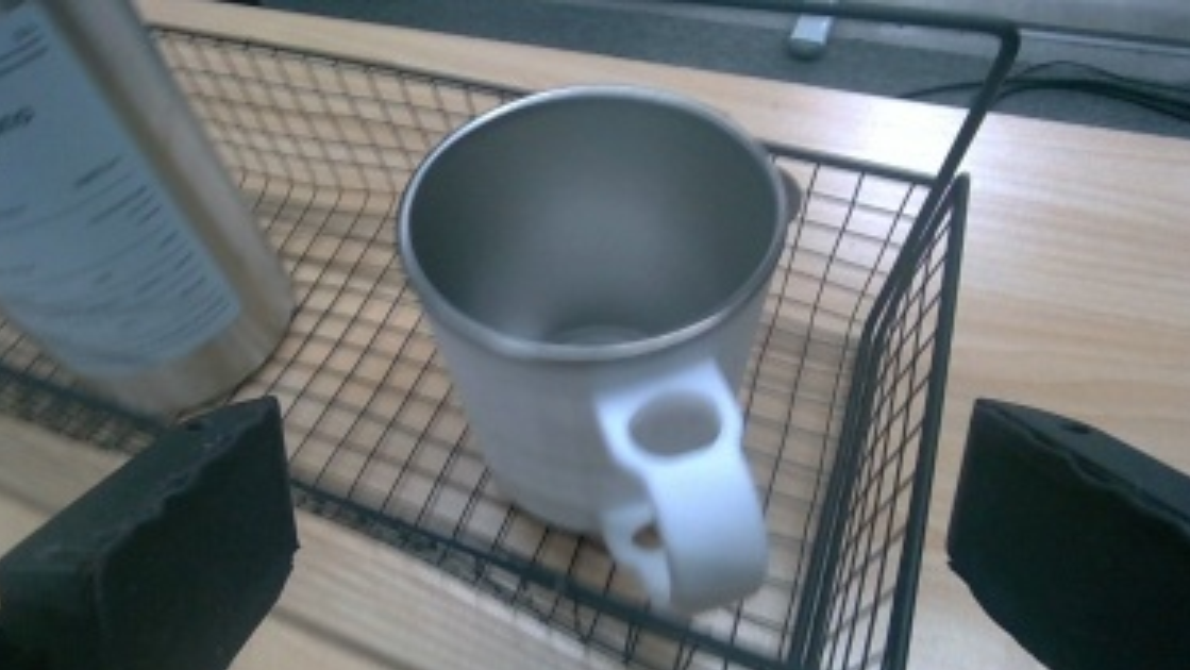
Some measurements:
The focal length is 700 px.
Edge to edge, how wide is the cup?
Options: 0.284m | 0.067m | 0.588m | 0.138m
0.067m
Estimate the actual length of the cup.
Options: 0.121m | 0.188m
0.121m
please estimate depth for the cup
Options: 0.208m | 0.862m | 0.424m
0.208m
